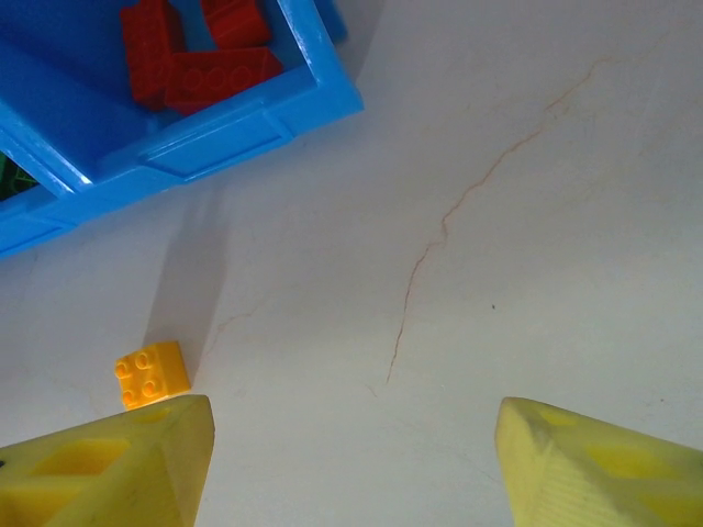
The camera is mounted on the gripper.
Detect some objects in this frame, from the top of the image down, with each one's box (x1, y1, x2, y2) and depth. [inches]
blue plastic bin: [0, 0, 362, 257], 8.6 in
red toy brick: [201, 0, 272, 49], 9.6 in
red toy brick: [120, 0, 186, 112], 10.3 in
red toy brick: [166, 47, 282, 115], 9.8 in
orange toy brick: [115, 341, 191, 410], 9.5 in

